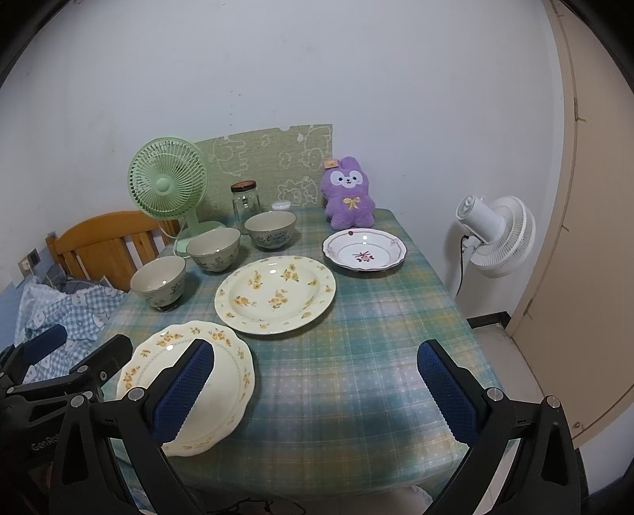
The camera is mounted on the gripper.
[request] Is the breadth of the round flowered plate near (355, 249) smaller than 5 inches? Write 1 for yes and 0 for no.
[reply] 0
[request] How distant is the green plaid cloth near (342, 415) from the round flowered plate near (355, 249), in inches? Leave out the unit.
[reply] 14.7
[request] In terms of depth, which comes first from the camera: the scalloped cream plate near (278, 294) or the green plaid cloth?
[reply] green plaid cloth
